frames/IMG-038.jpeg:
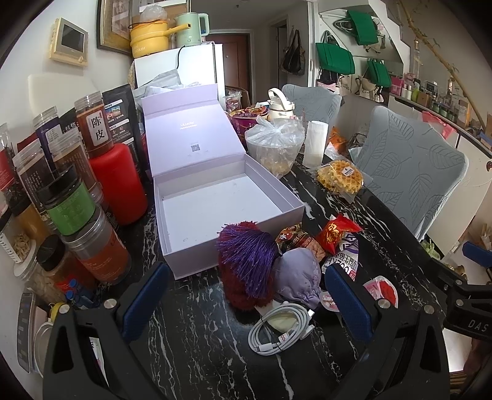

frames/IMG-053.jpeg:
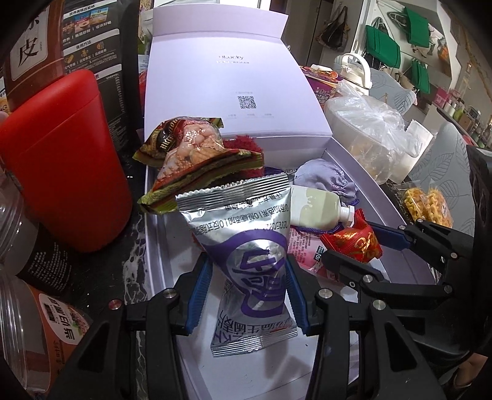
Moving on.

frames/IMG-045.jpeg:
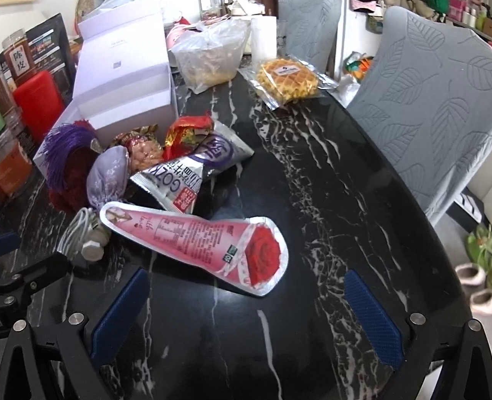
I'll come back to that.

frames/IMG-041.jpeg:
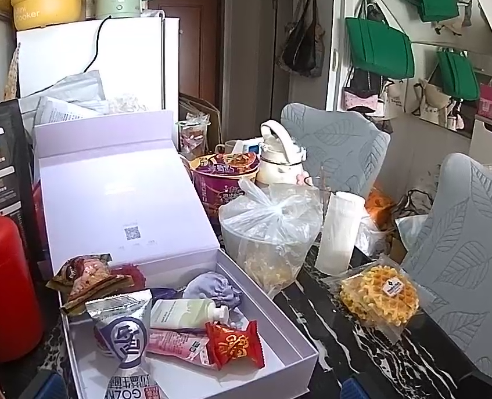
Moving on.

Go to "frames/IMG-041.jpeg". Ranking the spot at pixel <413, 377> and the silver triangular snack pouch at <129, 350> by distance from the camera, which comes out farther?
The spot at pixel <413, 377>
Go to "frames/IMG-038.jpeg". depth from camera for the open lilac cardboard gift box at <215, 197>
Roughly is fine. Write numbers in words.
Forty centimetres
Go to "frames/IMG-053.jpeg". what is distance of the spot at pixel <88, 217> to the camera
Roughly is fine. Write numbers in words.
Eleven centimetres
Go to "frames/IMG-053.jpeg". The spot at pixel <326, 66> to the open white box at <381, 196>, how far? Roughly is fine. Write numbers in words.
Two hundred thirty-one centimetres
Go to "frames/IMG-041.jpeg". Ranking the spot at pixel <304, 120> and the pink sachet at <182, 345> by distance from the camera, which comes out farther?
The spot at pixel <304, 120>
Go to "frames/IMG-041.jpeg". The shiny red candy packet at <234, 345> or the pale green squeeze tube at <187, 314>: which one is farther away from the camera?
The pale green squeeze tube
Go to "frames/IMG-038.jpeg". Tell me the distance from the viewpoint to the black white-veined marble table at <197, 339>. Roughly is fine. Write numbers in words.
Nineteen centimetres
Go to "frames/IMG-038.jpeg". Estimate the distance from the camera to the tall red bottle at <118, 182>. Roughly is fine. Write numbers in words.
Twenty-nine centimetres
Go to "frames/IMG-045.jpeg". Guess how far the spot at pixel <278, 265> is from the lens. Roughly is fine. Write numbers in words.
Eighteen centimetres
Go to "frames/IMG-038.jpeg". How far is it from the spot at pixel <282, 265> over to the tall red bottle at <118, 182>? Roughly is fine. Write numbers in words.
Thirty-one centimetres
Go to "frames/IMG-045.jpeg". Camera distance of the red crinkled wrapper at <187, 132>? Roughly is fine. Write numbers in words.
Twenty-one centimetres
